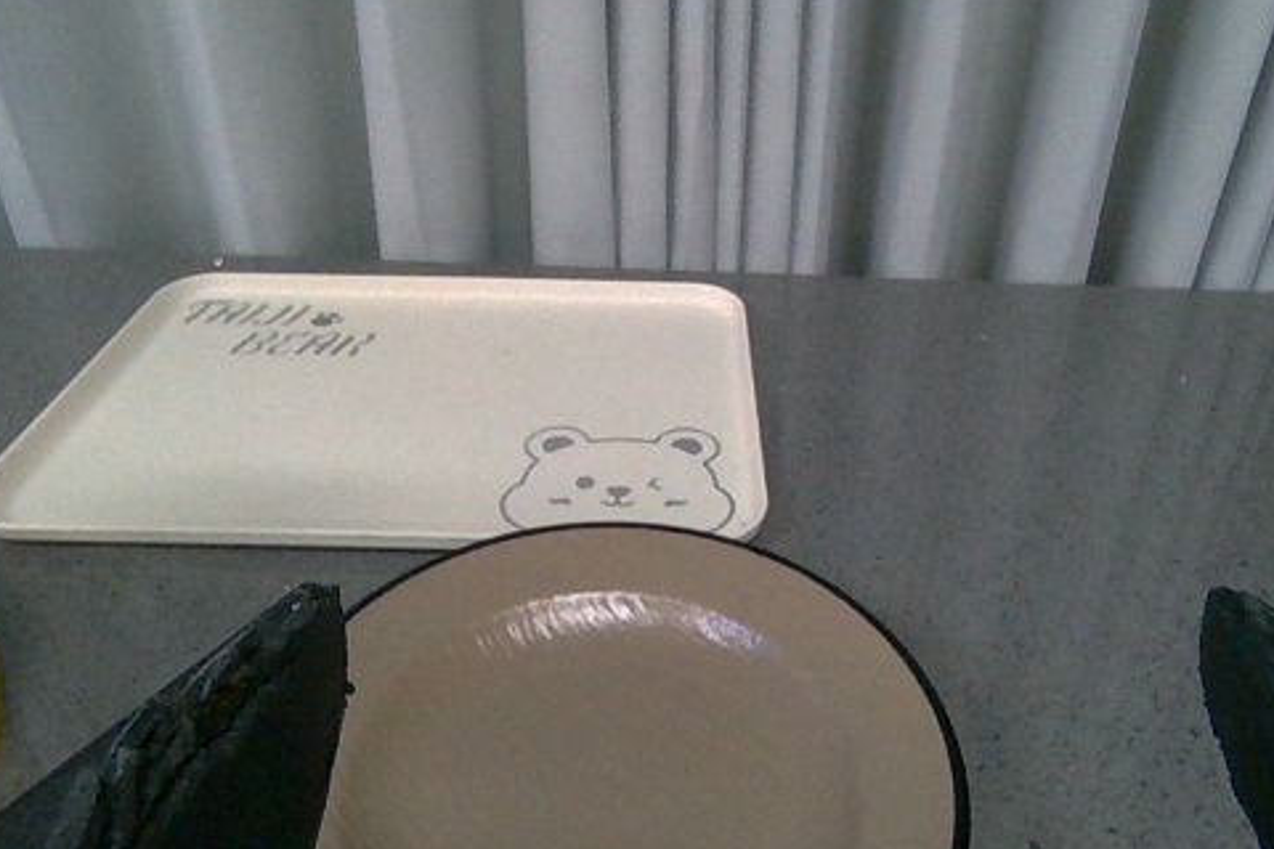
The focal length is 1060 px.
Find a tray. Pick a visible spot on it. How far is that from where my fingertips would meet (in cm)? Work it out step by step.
Where the fingertips would meet: pixel (747, 619), depth: about 10.0 cm
Tray: pixel (258, 409), depth: about 57.4 cm
Forward = object depth - fingertip depth = 57.4 - 10.0 = 47.4 cm
Right of the fingertips: about -22.9 cm
Down from the fingertips: about -0.7 cm
Straight-line distance = sqrt(forward^2 + right^2 + down^2) = sqrt(47.4^2 + (-22.9)^2 + (-0.7)^2) = 52.6 cm
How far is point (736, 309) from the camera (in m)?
0.680
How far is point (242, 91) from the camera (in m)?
0.683
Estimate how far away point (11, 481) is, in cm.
51.0
